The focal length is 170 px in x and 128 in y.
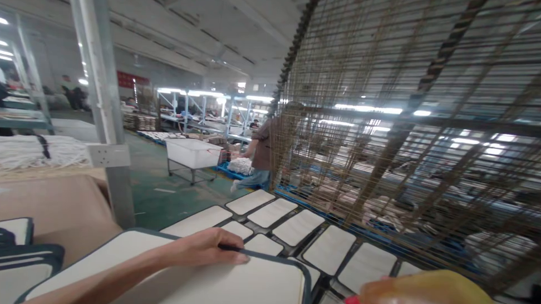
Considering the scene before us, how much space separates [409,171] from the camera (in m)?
3.029

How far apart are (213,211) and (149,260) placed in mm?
764

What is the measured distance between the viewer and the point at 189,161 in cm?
234.3

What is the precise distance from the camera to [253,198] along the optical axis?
101.0 centimetres

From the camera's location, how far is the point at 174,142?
240.6 cm

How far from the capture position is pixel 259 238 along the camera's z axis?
0.703 metres

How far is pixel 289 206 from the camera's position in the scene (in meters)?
0.998

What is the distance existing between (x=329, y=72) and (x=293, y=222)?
3.017ft

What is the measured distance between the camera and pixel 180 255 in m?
0.183

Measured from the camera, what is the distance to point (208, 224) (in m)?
0.757

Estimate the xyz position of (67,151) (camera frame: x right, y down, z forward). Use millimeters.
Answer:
(-1370, -1, 1171)

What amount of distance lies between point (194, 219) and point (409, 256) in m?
0.990

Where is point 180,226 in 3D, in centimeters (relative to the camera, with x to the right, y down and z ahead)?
(-41.2, 44.8, 73.0)

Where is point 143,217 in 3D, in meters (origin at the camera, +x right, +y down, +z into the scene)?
(-1.146, 0.781, 1.452)

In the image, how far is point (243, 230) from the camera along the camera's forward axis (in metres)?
0.725
